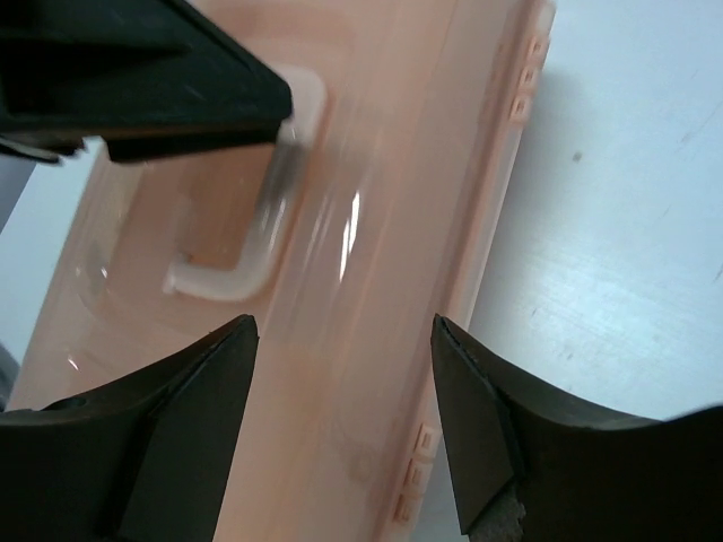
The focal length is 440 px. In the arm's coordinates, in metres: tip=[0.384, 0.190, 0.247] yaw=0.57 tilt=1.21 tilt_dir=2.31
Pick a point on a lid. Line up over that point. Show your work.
Lid: at (292, 206)
Going straight down, the gripper lands at: (468, 374)
Gap right in the image ≈ -0.034 m
Gap up in the image ≈ 0.058 m
Image right, in the arm's axes = (cos(yaw), sin(yaw)) = (cos(0.57), sin(0.57)) = (0.842, 0.540)
Image up, in the arm's axes = (-sin(yaw), cos(yaw)) = (-0.540, 0.842)
Move = gap right × image right + gap up × image up = -0.034 × (0.842, 0.540) + 0.058 × (-0.540, 0.842) = (-0.060, 0.030) m
Target = tip + move = (0.384, 0.190) + (-0.060, 0.030) = (0.324, 0.220) m
Length of the move = √((-0.060)² + 0.030²) = 0.067 m
Lined up before moving (within 0.02 m)? 0.067 ≥ 0.02, so no
